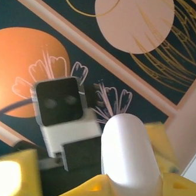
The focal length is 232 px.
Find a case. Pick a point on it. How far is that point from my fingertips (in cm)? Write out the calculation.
Where the fingertips would meet: pixel (137, 189), depth ≈ 9.3 cm
Case: pixel (129, 174), depth ≈ 8.3 cm
Forward = object depth − fingertip depth = 8.3 − 9.3 = -1.0 cm
Right of the fingertips ≈ -0.3 cm
Down from the fingertips ≈ -0.9 cm
Total distance = √(forward² + right² + down²) = √((-1.0)² + (-0.3)² + (-0.9)²) = 1.4 cm
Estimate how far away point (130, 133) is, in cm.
10.1
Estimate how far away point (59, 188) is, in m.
0.176
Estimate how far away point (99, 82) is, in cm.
70.6
